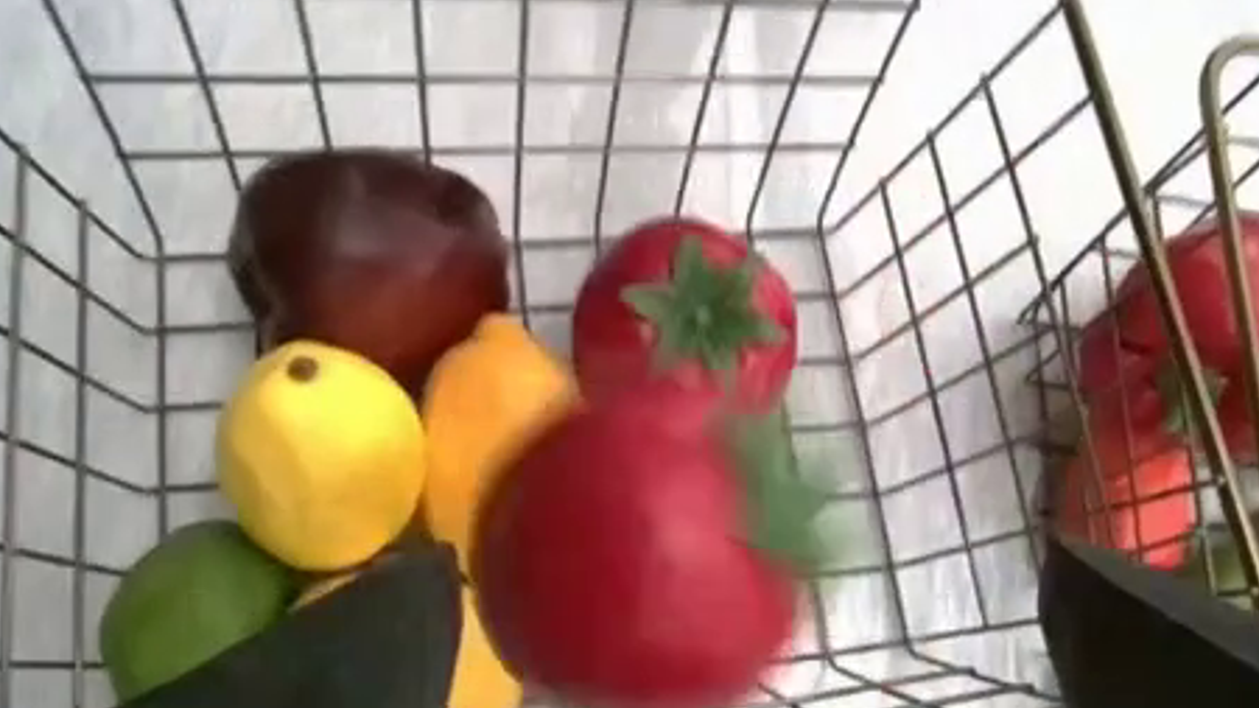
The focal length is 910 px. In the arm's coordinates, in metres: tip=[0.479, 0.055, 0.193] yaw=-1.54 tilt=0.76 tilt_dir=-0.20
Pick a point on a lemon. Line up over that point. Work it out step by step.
Lemon: pixel (323, 454)
Going straight down, the gripper lands at: (704, 619)
Error right in the image ≈ -0.070 m
Error up in the image ≈ 0.050 m
Image right, in the arm's axes = (cos(yaw), sin(yaw)) = (cos(-1.54), sin(-1.54)) = (0.031, -1.000)
Image up, in the arm's axes = (-sin(yaw), cos(yaw)) = (1.000, 0.031)
Move = error right × image right + error up × image up = -0.070 × (0.031, -1.000) + 0.050 × (1.000, 0.031) = (0.048, 0.072) m
New position = tip + move = (0.479, 0.055) + (0.048, 0.072) = (0.527, 0.127) m
Length of the move = √(0.048² + 0.072²) = 0.087 m
Lined up before the move (within 0.02 m)? 0.087 ≥ 0.02, so no
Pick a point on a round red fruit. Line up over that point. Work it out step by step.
Round red fruit: pixel (630, 552)
Going straight down, the gripper lands at: (704, 619)
Error right in the image ≈ -0.011 m
Error up in the image ≈ 0.008 m
Image right, in the arm's axes = (cos(yaw), sin(yaw)) = (cos(-1.54), sin(-1.54)) = (0.031, -1.000)
Image up, in the arm's axes = (-sin(yaw), cos(yaw)) = (1.000, 0.031)
Move = error right × image right + error up × image up = -0.011 × (0.031, -1.000) + 0.008 × (1.000, 0.031) = (0.008, 0.011) m
New position = tip + move = (0.479, 0.055) + (0.008, 0.011) = (0.487, 0.066) m
Length of the move = √(0.008² + 0.011²) = 0.014 m
Lined up before the move (within 0.02 m)? 0.014 < 0.02, so yes
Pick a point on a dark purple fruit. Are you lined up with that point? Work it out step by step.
Dark purple fruit: pixel (365, 258)
Going straight down, the gripper lands at: (704, 619)
Error right in the image ≈ -0.069 m
Error up in the image ≈ 0.109 m
Image right, in the arm's axes = (cos(yaw), sin(yaw)) = (cos(-1.54), sin(-1.54)) = (0.031, -1.000)
Image up, in the arm's axes = (-sin(yaw), cos(yaw)) = (1.000, 0.031)
Move = error right × image right + error up × image up = -0.069 × (0.031, -1.000) + 0.109 × (1.000, 0.031) = (0.107, 0.072) m
New position = tip + move = (0.479, 0.055) + (0.107, 0.072) = (0.586, 0.127) m
Length of the move = √(0.107² + 0.072²) = 0.129 m
Lined up (within 0.02 m)? 0.129 ≥ 0.02, so no
